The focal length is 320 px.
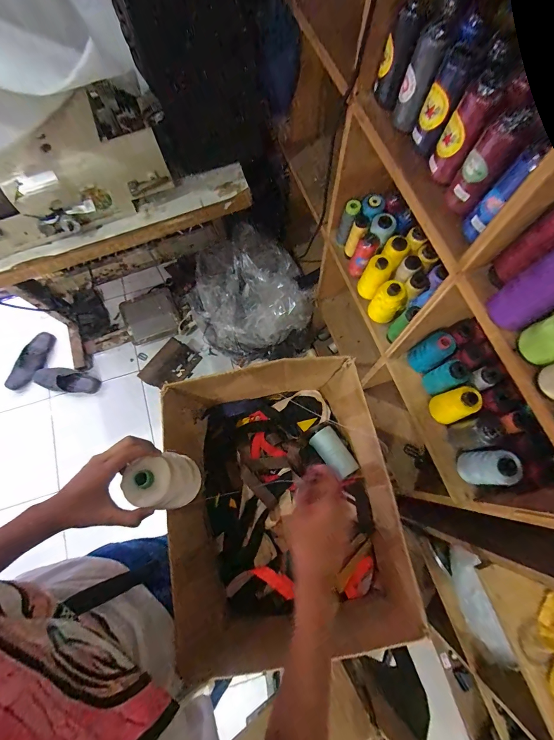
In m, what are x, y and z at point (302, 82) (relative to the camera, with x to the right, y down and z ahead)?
(0.061, -0.696, 0.776)

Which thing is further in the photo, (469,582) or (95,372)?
(95,372)

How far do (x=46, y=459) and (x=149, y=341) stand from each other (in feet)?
2.361

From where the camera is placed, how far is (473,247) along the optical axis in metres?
0.375

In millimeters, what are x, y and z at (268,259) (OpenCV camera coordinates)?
(-32, -399, 1152)

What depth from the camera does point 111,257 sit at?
1.338m

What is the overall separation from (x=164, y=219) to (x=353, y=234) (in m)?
0.470

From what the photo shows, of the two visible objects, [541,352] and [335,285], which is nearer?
[541,352]

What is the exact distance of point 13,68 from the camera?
1.834ft

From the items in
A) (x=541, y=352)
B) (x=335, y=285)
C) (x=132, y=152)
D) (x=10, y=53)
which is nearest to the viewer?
(x=541, y=352)

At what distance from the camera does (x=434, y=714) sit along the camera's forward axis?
118.4 cm

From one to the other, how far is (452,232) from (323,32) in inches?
23.16

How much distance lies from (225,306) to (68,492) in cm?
82.1

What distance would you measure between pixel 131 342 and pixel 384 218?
1197mm

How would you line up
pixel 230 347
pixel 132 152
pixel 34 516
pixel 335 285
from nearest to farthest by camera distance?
pixel 34 516 → pixel 132 152 → pixel 335 285 → pixel 230 347

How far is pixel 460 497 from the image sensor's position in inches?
25.09

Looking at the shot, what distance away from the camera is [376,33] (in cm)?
42.2

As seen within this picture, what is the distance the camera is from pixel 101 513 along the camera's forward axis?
39.8 centimetres

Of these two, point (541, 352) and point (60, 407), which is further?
point (60, 407)

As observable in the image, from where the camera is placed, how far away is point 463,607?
0.807 metres

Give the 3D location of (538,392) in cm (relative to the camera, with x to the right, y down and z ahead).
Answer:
(30.1, 2.6, 36.8)

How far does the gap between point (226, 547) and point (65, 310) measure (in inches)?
53.85

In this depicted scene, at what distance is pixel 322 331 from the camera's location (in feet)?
4.631
